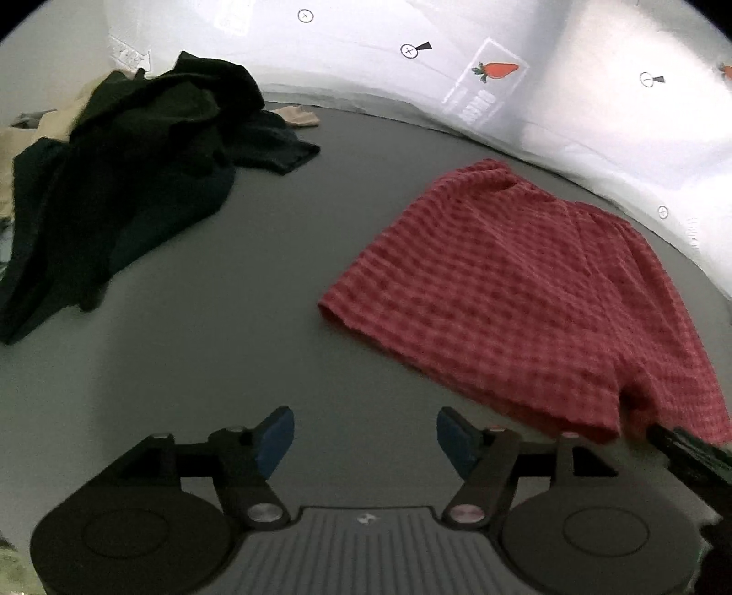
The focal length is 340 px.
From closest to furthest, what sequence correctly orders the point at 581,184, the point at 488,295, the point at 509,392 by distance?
the point at 509,392
the point at 488,295
the point at 581,184

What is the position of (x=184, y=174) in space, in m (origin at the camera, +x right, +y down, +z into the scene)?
(-0.191, -0.170, 0.302)

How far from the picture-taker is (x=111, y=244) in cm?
27.0

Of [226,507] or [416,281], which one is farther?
[416,281]

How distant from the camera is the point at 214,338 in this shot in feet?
0.820

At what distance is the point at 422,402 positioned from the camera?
24.8 cm

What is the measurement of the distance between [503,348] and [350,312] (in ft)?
0.412

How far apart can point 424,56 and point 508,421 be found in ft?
1.708

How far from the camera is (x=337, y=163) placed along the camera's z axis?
0.405 meters

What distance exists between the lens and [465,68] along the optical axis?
0.403 metres

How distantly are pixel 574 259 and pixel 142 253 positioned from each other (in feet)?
1.493

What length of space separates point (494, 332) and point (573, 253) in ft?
0.569

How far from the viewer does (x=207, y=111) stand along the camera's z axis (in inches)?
11.99

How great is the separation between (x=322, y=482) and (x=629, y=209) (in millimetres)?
689

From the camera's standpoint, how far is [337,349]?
0.262m

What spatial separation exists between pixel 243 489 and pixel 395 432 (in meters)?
0.174

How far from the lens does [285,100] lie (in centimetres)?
51.7

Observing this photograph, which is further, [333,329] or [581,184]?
[581,184]

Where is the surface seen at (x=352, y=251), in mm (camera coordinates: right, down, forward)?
(-14, -78, 319)

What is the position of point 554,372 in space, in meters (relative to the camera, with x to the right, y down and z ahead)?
(0.147, 0.029, 0.246)

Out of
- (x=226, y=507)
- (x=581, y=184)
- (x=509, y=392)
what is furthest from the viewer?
(x=581, y=184)

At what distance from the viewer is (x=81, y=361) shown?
0.717 ft

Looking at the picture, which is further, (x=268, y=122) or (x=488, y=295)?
(x=268, y=122)
